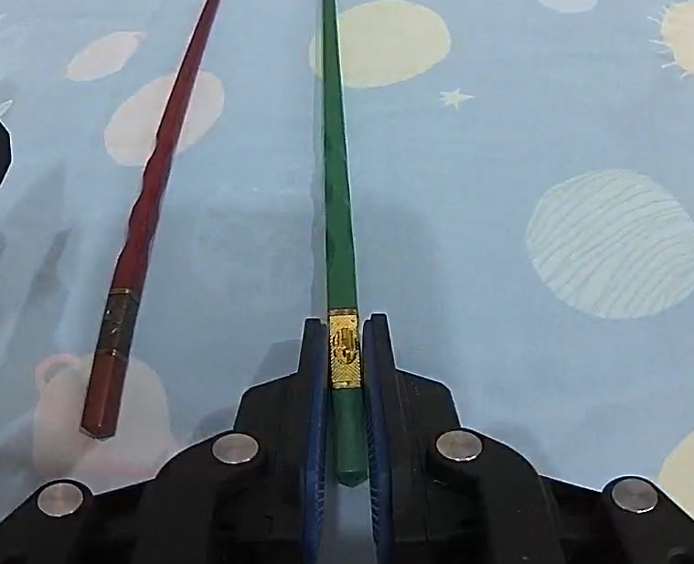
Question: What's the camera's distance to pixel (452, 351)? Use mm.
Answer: 130

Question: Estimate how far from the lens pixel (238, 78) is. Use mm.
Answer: 194

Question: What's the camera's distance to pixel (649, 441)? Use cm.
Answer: 10.9

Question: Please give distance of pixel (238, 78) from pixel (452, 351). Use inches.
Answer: 5.0

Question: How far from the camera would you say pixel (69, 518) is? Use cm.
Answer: 6.4

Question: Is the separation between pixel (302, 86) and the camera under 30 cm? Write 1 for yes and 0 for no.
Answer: 1

